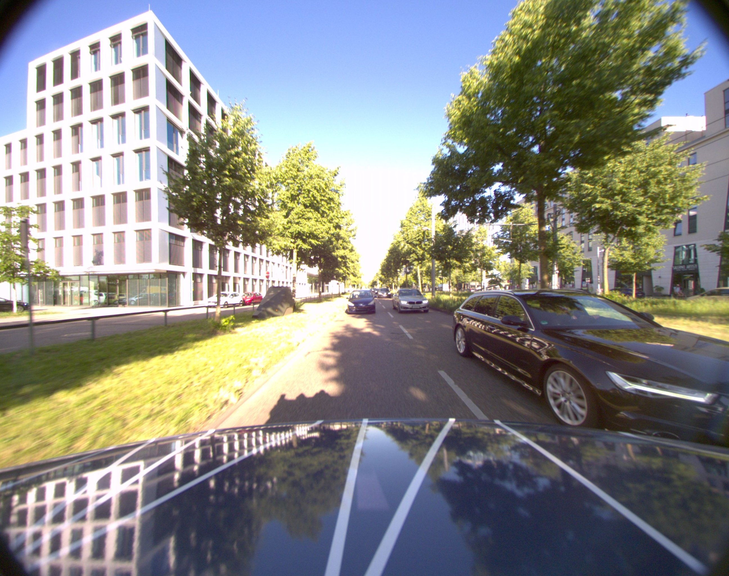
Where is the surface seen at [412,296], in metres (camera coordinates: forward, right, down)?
(17.26, 3.16, 0.35)

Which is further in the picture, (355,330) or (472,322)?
(355,330)

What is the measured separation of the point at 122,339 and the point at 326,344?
6.28 m

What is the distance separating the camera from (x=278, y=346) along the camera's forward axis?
6976 millimetres

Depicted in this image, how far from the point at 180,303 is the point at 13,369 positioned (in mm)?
22102

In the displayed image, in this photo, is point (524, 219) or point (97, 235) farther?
point (524, 219)

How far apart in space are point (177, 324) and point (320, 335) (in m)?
7.52

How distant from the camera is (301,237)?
52.2 ft

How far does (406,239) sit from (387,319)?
57.2 ft

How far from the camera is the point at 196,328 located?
9850mm

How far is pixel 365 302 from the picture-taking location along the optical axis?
15.4 m

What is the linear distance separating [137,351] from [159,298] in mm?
20787

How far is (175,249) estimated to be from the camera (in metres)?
23.6

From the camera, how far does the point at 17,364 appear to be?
17.3 feet

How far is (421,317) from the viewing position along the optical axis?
13.9m

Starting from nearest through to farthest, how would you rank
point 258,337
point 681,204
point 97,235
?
1. point 258,337
2. point 681,204
3. point 97,235

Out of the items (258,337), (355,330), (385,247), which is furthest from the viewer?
(385,247)

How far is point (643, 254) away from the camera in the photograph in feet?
88.6

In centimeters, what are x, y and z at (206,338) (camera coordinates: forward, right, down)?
(798, -496, 148)

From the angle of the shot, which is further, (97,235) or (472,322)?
(97,235)

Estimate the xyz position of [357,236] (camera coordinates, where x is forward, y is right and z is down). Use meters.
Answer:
(29.27, -0.97, -6.17)

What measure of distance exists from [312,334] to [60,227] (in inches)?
1281

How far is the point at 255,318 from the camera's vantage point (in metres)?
12.4
